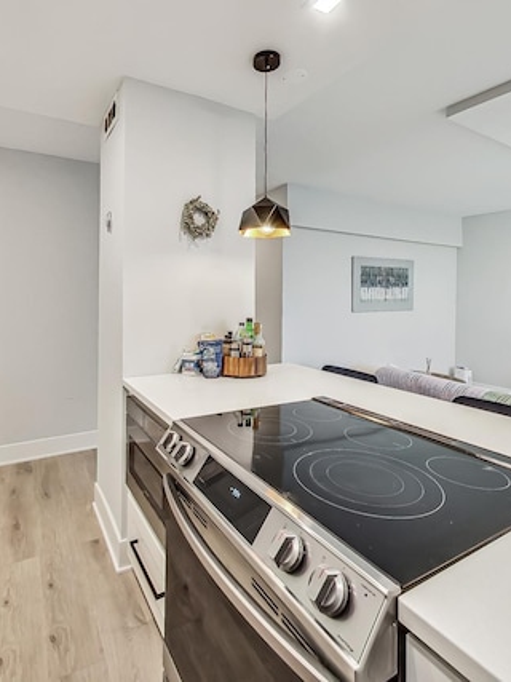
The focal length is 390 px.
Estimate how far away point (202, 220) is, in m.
1.987
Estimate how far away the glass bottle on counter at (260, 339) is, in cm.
197.2
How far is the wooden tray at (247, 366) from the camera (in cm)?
193.8
